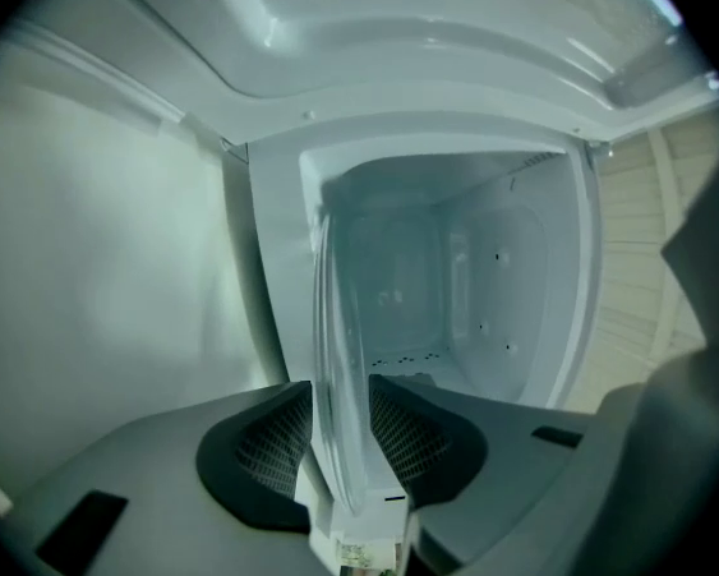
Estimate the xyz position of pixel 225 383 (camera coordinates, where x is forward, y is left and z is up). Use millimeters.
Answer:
(73, 63, -46)

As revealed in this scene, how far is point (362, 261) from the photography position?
345 mm

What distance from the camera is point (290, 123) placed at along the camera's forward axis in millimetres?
62

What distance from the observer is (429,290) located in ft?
1.153

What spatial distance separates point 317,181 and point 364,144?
1.53 inches

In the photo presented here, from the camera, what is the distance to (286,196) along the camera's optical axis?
0.265 feet

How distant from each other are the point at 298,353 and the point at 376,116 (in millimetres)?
127

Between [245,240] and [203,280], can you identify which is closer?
[203,280]

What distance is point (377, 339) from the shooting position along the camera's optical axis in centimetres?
36.4

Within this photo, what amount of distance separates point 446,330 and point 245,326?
35.0cm

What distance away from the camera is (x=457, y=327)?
0.331m

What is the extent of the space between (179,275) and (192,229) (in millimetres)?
21

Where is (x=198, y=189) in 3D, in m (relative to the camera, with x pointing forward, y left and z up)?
(0.064, 0.071, 0.045)

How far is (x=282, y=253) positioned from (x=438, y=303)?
329 millimetres

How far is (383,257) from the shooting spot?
0.346 meters

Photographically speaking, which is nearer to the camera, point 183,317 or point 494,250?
point 183,317

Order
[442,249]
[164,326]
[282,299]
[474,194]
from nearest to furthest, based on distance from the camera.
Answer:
[164,326]
[282,299]
[474,194]
[442,249]

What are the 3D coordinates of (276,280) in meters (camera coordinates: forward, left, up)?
(0.088, 0.040, 0.004)

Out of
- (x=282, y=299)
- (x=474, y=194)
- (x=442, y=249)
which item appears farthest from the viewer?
(x=442, y=249)

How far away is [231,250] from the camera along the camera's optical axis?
8.7 centimetres

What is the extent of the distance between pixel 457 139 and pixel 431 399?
13.0 centimetres

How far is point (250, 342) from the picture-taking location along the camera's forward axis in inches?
3.82

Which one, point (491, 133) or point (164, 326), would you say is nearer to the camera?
point (164, 326)
